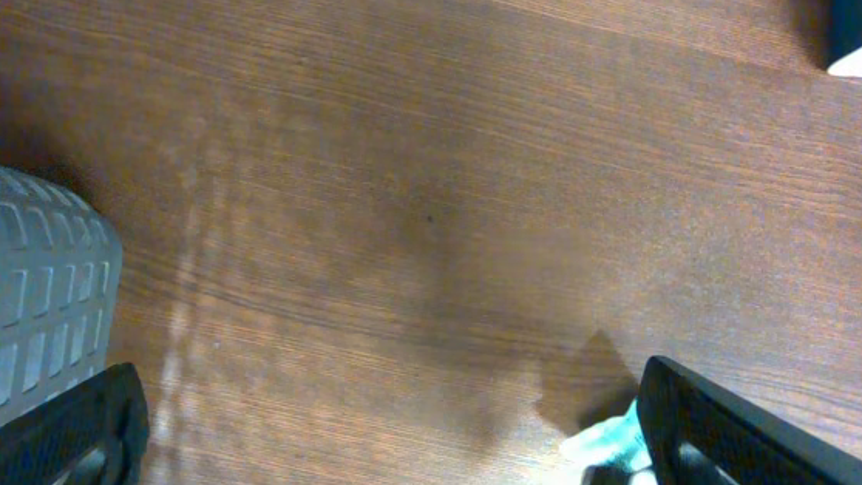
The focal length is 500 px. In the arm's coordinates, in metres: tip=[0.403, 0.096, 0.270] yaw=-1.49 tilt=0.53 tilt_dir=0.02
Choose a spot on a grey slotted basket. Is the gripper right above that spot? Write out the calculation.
Grey slotted basket: at (11, 254)
Where the gripper would land: (380, 283)
Error right in the picture ~ -0.169 m
Error up in the picture ~ 0.023 m
Picture right, in the arm's axes = (cos(yaw), sin(yaw)) = (cos(-1.49), sin(-1.49)) = (0.081, -0.997)
Picture up, in the arm's axes = (-sin(yaw), cos(yaw)) = (0.997, 0.081)
Move = error right * picture right + error up * picture up = -0.169 * (0.081, -0.997) + 0.023 * (0.997, 0.081) = (0.009, 0.170) m
New position = tip + move = (0.403, 0.096) + (0.009, 0.170) = (0.412, 0.266) m
Length of the move = sqrt(0.009**2 + 0.170**2) = 0.170 m
Lined up (within 0.02 m)? 0.170 >= 0.02, so no
